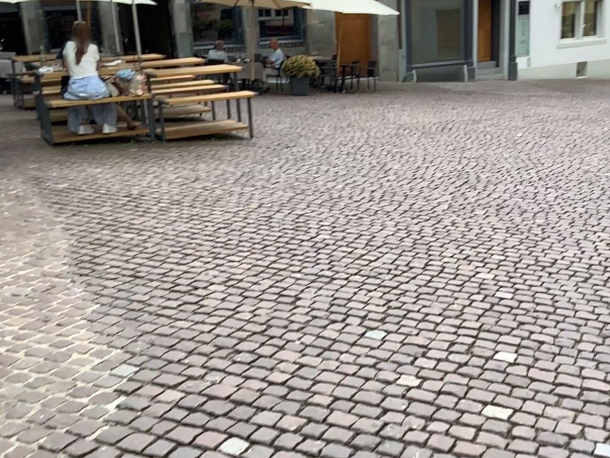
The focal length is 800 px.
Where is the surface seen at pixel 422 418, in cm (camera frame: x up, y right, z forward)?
(-74, 46, 310)

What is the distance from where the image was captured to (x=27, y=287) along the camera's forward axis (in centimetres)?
465

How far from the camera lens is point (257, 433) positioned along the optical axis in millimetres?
2976

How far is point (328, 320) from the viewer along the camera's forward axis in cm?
417

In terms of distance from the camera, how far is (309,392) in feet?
10.9

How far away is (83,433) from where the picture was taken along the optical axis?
2.98m

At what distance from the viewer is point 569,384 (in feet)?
11.1

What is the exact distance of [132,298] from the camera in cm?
445

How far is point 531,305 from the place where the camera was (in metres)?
4.39

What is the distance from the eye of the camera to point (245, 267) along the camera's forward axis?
4.99 m
